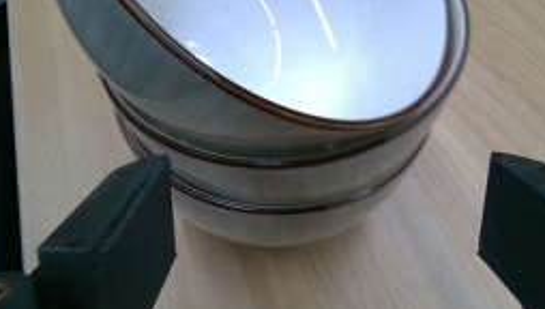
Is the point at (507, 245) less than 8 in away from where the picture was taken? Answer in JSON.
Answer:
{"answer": true}
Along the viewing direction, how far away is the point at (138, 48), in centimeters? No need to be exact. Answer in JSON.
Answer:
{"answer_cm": 9}
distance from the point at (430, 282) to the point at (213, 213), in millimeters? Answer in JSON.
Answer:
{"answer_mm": 103}
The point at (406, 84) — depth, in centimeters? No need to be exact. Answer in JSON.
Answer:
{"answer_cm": 13}
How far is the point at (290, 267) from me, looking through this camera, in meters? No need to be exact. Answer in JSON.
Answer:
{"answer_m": 0.19}
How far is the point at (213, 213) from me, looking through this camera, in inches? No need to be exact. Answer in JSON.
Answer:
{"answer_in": 6}
